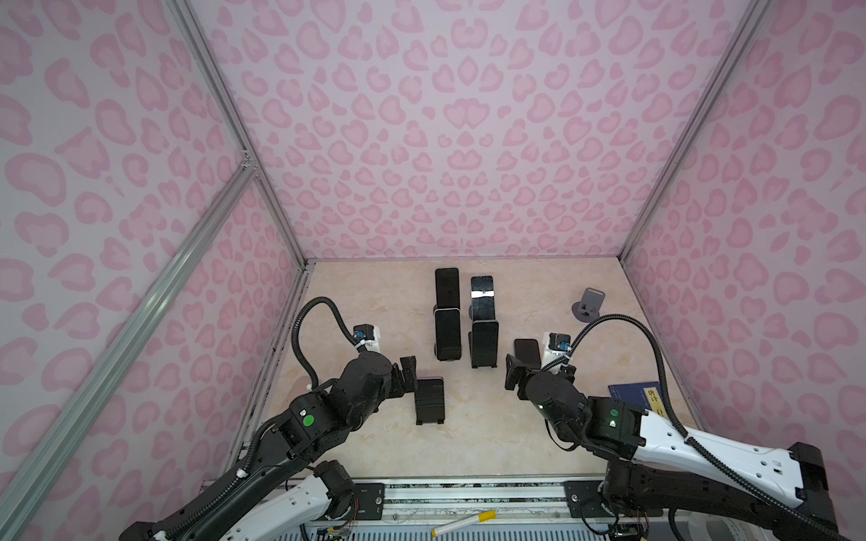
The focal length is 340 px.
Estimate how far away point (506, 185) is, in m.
1.043
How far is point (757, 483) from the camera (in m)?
0.433
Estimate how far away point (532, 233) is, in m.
1.188
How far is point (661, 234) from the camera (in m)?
1.072
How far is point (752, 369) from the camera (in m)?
0.778
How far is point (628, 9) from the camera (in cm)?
72.9
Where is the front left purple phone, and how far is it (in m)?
(428, 396), 0.804 m
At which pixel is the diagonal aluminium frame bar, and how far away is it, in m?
(244, 172), 0.892 m
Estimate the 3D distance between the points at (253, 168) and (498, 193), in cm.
71.0
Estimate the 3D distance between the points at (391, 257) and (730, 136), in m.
1.022
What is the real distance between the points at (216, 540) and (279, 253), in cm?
86.1
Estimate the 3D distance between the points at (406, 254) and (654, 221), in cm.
84.5
